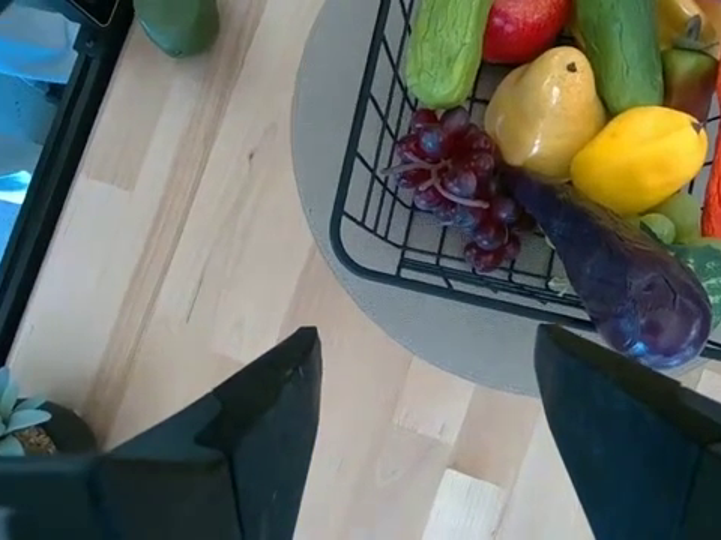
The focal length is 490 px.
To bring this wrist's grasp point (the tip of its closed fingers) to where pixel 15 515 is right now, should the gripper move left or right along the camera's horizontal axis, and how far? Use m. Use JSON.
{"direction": "left", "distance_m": 0.038}

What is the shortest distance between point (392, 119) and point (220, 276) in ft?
0.559

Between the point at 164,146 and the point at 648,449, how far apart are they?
376mm

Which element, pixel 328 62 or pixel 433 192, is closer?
pixel 433 192

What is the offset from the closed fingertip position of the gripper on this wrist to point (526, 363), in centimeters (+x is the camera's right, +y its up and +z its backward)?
(2.1, -0.1, 1.0)

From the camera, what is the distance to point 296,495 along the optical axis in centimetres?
8.6

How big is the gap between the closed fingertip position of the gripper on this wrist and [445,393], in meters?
0.242

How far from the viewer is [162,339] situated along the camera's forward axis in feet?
1.166

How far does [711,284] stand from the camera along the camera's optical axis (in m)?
0.216

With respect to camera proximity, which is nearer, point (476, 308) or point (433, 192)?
point (433, 192)

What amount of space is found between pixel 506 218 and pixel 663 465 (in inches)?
9.46

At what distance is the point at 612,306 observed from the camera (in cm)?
18.7

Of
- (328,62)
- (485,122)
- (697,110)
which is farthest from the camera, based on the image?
(328,62)

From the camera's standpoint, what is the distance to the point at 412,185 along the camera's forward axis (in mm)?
282

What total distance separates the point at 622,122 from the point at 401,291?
17.1 cm

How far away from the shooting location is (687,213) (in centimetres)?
24.0

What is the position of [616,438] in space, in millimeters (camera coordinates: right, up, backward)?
(37, -25, -68)

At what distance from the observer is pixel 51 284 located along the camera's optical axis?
1.206 ft

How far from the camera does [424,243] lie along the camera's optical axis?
342mm

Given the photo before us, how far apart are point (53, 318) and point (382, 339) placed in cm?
24.8

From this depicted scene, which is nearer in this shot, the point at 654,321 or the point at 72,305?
the point at 654,321

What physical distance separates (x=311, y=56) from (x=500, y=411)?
29.1cm

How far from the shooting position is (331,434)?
1.115ft

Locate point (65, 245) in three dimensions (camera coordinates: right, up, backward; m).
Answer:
(-0.224, 0.019, -0.369)

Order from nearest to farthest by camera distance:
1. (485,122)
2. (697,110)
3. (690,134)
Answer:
1. (690,134)
2. (697,110)
3. (485,122)

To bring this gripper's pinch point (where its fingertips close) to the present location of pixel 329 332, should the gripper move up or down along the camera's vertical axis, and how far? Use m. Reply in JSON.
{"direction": "down", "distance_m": 0.026}

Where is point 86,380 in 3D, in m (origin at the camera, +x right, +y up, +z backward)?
(-0.202, -0.082, -0.358)
